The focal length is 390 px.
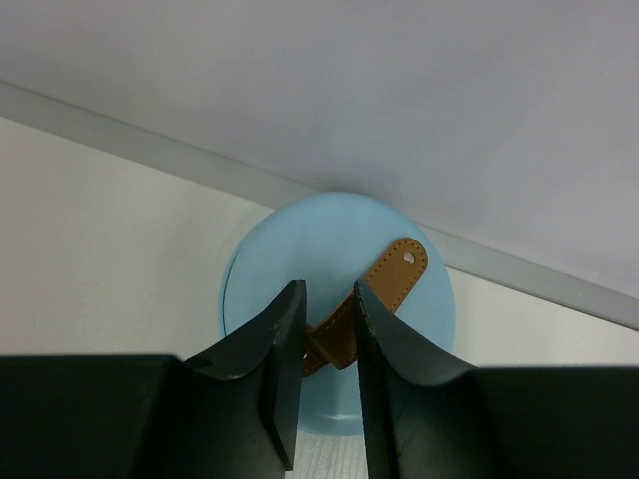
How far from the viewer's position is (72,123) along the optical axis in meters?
0.173

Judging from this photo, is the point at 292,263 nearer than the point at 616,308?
Yes

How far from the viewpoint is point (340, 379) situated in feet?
0.512

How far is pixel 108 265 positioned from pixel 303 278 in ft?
0.264

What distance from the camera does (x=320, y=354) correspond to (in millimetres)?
146

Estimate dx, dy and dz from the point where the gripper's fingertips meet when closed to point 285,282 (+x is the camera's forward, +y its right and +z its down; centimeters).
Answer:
(0.7, -1.7, -0.2)

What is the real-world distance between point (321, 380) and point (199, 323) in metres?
0.057

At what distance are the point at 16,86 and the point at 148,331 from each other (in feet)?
0.413

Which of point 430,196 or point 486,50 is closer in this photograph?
point 486,50

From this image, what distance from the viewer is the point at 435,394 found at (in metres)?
0.043

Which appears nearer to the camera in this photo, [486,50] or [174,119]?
[486,50]

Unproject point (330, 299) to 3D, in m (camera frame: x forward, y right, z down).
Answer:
(0.155, 0.003, 0.024)

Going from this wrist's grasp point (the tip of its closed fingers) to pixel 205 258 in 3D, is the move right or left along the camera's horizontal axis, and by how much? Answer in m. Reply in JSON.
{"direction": "left", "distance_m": 0.054}

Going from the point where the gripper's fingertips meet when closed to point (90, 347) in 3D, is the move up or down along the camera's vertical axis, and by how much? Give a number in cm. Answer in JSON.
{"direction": "down", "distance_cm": 2.3}

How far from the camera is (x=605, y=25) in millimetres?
105

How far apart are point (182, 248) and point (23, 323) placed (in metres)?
0.063

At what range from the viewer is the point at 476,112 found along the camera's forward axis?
141mm

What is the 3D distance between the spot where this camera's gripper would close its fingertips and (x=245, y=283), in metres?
0.033

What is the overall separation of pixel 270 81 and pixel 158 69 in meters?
0.045

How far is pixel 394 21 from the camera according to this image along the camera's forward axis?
0.374 ft

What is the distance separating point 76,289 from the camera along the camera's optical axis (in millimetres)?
154

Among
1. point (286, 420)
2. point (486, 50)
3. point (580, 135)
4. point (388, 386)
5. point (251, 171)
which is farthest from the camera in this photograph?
point (251, 171)

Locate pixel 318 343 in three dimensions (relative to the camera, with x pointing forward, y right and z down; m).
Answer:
(0.144, -0.002, 0.038)

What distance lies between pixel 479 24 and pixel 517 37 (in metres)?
0.012

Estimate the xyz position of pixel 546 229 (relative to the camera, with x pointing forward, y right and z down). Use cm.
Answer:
(21.0, 12.0, -0.6)

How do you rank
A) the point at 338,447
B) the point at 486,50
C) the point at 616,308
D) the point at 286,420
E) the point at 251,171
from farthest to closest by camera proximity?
the point at 616,308, the point at 251,171, the point at 338,447, the point at 486,50, the point at 286,420

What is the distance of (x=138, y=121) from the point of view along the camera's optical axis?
0.606ft
